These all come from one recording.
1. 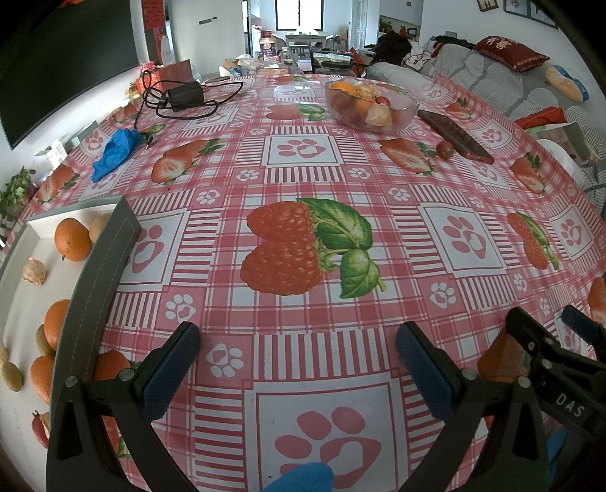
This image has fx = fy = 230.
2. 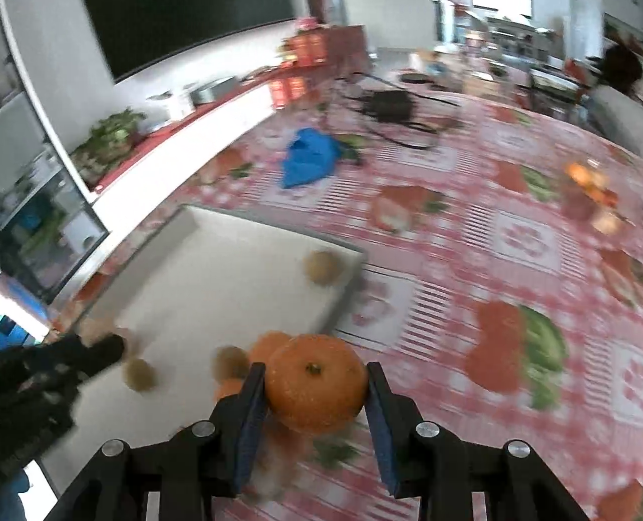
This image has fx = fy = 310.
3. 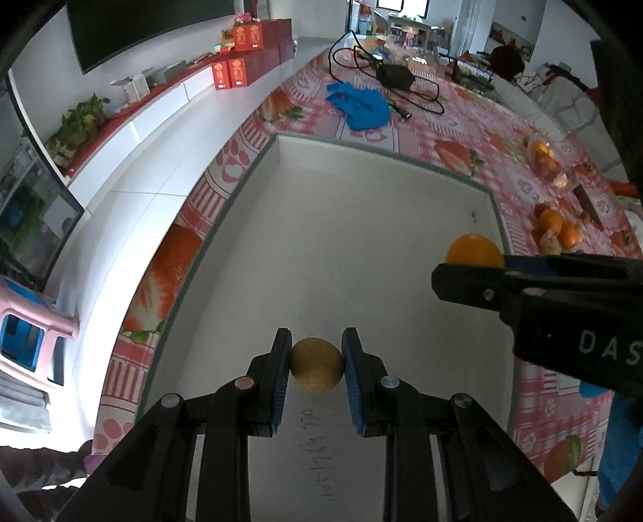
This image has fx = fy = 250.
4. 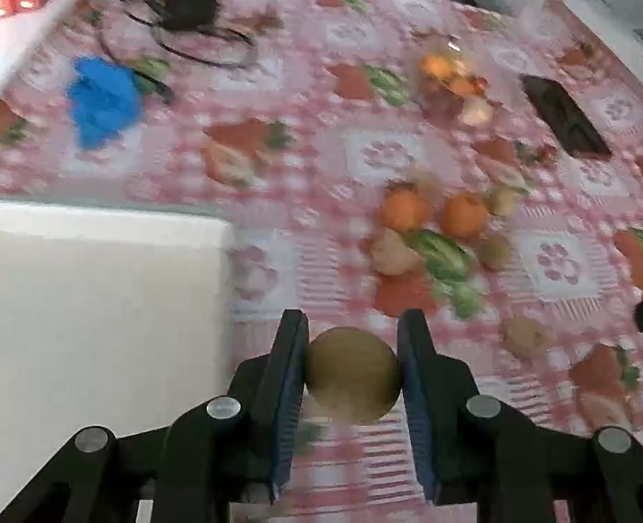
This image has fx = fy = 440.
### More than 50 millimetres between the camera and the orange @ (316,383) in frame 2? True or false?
true

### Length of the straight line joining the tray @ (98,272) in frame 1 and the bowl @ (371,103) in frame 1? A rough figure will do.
293 millimetres

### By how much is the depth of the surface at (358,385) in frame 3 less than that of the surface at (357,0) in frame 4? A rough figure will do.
511 millimetres

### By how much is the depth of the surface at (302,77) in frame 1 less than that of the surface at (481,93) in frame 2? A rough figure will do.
292 millimetres

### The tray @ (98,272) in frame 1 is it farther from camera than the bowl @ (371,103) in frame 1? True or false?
false

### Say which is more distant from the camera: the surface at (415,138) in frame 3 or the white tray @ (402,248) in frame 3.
the surface at (415,138) in frame 3

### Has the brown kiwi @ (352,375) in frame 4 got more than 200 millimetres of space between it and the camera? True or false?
false

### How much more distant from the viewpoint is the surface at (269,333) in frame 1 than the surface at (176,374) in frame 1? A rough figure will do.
35 millimetres

